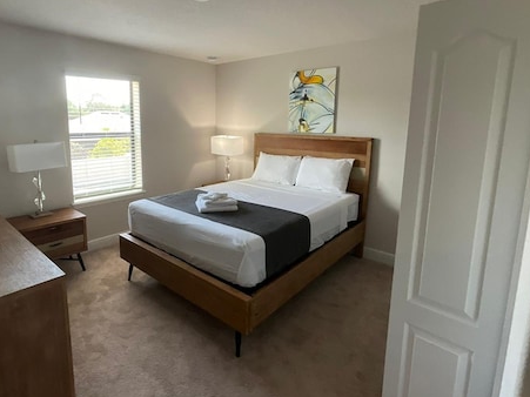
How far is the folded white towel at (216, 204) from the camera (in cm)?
265.0
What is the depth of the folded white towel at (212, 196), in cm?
275.8
